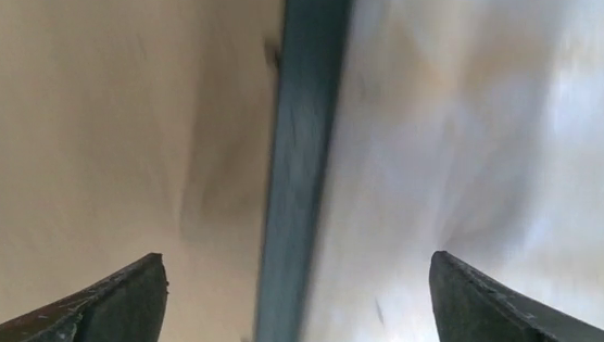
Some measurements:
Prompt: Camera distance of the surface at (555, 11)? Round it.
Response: I'd say 11cm.

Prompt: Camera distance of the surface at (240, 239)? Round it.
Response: I'd say 17cm.

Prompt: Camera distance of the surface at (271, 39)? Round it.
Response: I'd say 13cm.

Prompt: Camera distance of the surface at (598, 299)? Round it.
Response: I'd say 14cm.

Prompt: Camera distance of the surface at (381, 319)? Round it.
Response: I'd say 17cm.

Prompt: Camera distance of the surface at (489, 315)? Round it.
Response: I'd say 10cm.

